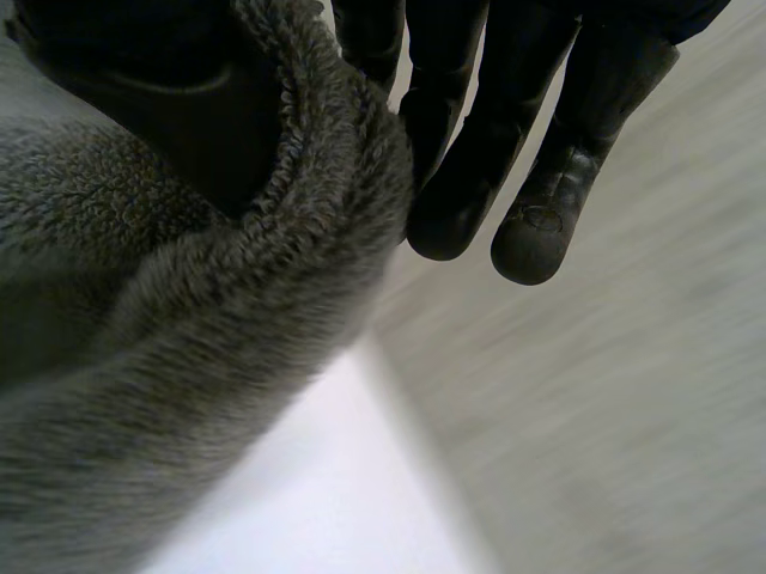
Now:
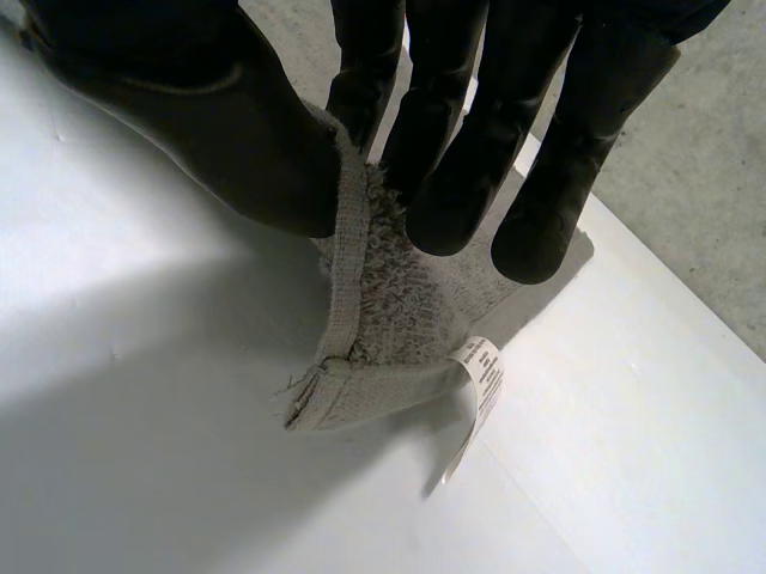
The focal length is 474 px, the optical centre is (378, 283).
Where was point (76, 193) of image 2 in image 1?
out of view
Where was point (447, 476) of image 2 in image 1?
out of view
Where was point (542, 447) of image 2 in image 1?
out of view
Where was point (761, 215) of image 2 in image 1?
[582, 558]
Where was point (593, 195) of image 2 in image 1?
[436, 479]
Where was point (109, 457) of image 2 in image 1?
out of view
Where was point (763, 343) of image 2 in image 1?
out of view
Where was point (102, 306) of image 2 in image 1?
out of view
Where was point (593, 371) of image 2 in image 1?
out of view
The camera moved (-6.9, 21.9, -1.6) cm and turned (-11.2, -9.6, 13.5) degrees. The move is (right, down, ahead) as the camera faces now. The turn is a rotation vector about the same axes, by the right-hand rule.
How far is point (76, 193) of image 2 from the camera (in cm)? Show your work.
In image 1: out of view, so can't triangulate
Estimated depth ≈ 14.7 cm
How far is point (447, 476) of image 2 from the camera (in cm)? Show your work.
In image 1: out of view, so can't triangulate
Estimated depth ≈ 15.9 cm
